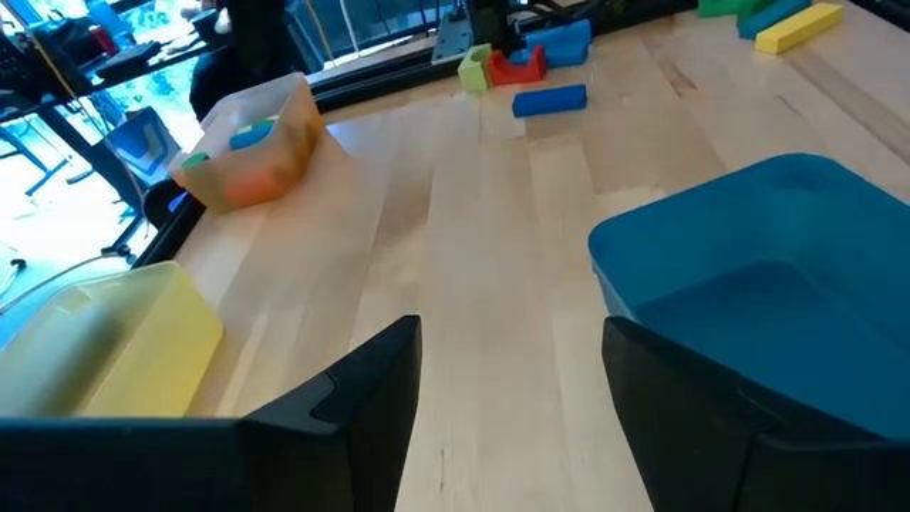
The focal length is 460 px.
L/R offset to the orange tray at (263, 142) from the tips (centimetres)? Round it.
=> 21 cm left
how much up/down does the arm need to go, in the gripper's own frame, to face the orange tray at (263, 142) straight on
(in centimetres) Round it.
=> 1 cm up
What forward advance puts the fingertips level with the orange tray at (263, 142) (centimetres)? Round it.
=> 39 cm
